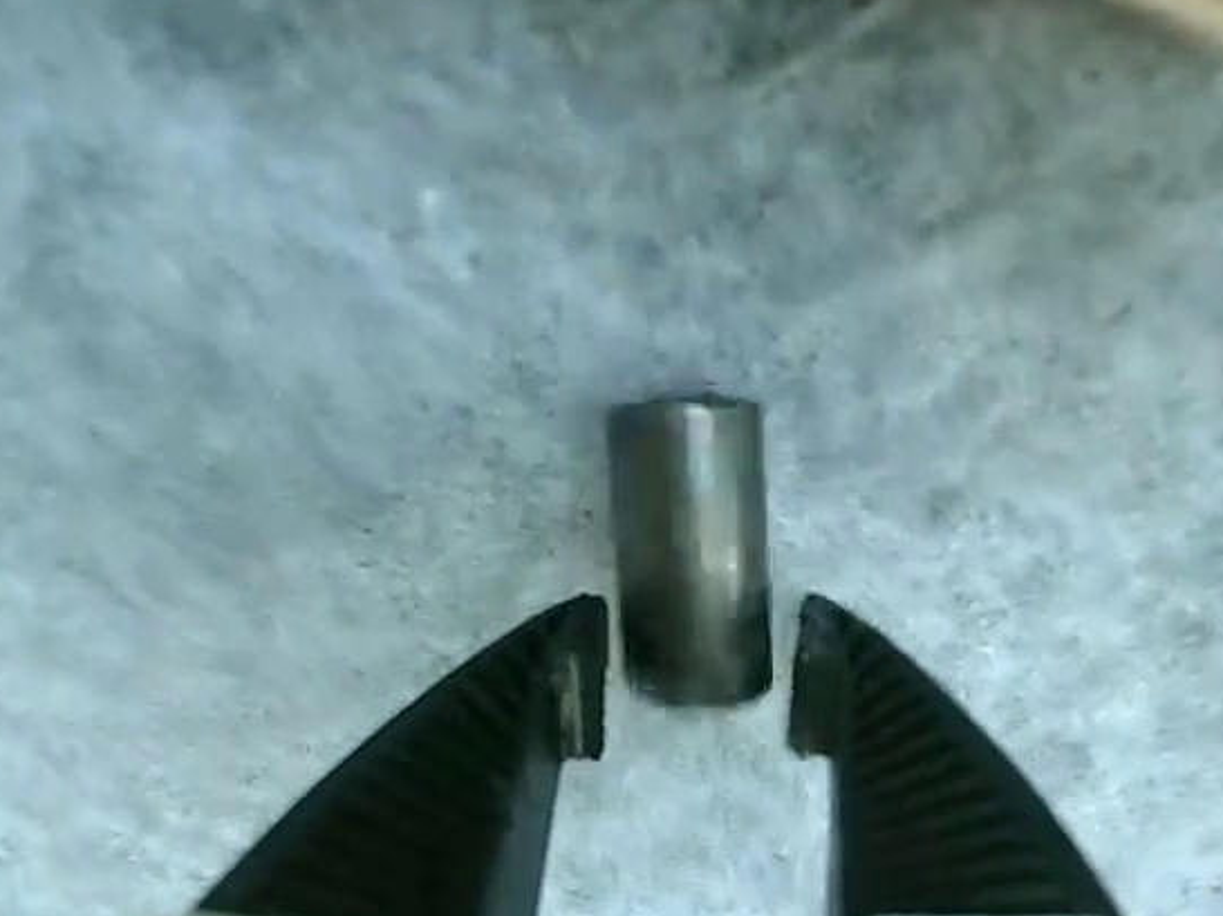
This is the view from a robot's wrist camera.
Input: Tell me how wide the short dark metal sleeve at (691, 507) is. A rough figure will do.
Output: 0.02m
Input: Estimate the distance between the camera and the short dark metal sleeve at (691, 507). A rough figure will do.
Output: 0.12m
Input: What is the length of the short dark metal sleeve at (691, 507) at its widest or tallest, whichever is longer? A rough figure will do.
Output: 0.04m
